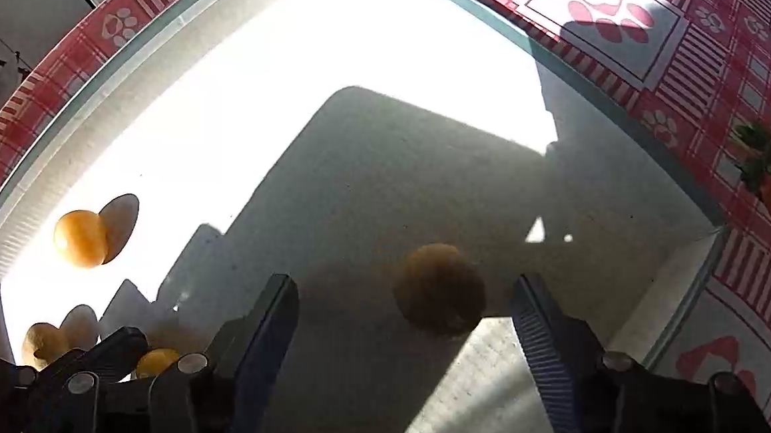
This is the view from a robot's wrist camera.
Which way the kiwi moves to reach the shallow white box at 201,70, left or right in the image: left.
Left/right direction to push the shallow white box at 201,70 to the orange fruit at 80,237: left.
the on-screen vertical direction for getting the shallow white box at 201,70 to the kiwi is down
The vertical direction in the picture that takes the shallow white box at 201,70 to the orange fruit at 80,237 is down.
